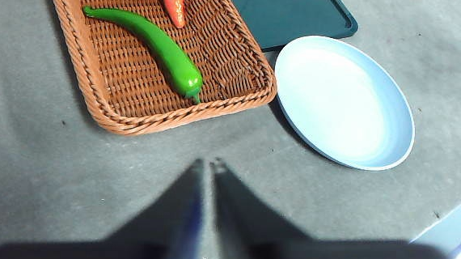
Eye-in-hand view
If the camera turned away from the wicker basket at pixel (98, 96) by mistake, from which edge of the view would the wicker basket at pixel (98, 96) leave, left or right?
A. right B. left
B
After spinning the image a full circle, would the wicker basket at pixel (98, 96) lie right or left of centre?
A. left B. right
A
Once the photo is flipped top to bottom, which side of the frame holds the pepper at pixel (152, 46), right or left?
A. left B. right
A
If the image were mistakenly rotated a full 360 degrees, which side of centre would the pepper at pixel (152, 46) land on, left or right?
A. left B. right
A
